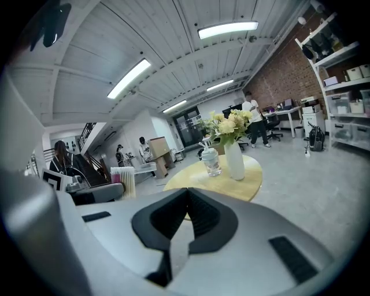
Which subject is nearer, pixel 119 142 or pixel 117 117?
pixel 117 117

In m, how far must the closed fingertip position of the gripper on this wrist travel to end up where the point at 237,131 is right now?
0.28

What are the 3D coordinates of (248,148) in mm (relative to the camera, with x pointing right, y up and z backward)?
(1804, -95, -2304)

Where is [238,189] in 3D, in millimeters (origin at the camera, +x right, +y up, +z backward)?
(200, -173, -295)

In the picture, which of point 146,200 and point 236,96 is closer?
point 146,200

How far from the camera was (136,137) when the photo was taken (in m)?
3.68

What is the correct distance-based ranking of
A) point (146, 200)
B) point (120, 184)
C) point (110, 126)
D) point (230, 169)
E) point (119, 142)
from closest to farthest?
1. point (146, 200)
2. point (120, 184)
3. point (230, 169)
4. point (110, 126)
5. point (119, 142)

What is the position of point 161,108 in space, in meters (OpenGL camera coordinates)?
(-1.295, 1.797, -3.905)

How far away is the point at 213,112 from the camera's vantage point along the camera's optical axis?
33.9cm

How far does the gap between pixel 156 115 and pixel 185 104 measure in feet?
5.19

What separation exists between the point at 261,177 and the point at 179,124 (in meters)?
4.66

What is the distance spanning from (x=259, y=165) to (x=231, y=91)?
5.32m

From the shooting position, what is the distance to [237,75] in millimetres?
2867

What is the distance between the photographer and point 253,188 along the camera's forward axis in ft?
0.86

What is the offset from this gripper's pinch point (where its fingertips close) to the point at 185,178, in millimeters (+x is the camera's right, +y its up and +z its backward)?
(-15, -171, -458)

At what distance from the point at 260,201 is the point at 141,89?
3.38 m

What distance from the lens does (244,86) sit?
11.967ft

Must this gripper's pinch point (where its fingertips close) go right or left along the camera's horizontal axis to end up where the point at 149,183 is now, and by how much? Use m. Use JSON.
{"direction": "left", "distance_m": 1.198}

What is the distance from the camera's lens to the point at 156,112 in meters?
3.82

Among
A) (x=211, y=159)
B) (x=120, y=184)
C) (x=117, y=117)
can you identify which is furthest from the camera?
(x=117, y=117)

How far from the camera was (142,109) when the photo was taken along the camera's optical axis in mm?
3373

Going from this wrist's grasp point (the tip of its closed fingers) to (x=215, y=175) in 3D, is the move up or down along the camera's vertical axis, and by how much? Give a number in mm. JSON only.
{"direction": "down", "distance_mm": 113}

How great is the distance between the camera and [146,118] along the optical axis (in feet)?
11.27

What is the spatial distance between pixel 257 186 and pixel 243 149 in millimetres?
2550

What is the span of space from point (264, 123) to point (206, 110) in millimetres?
3028

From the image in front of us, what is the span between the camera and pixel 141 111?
3423 mm

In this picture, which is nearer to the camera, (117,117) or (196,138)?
(117,117)
